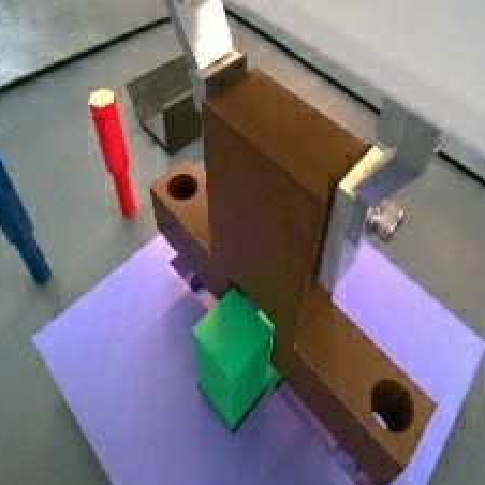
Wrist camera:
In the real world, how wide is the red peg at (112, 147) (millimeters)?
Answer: 20 mm.
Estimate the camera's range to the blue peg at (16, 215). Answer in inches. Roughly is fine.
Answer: 10 in.
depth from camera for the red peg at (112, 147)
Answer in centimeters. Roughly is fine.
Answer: 30 cm.
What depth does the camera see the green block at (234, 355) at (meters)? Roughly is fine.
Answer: 0.17 m.
